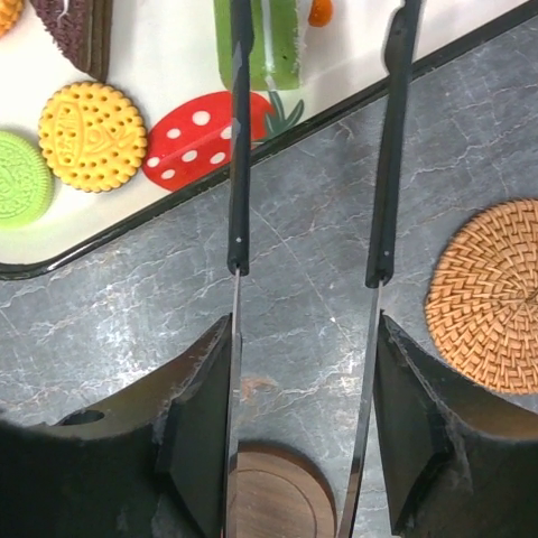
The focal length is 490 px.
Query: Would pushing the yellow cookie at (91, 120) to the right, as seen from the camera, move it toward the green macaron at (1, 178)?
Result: no
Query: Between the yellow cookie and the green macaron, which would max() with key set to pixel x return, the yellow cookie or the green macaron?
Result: the yellow cookie
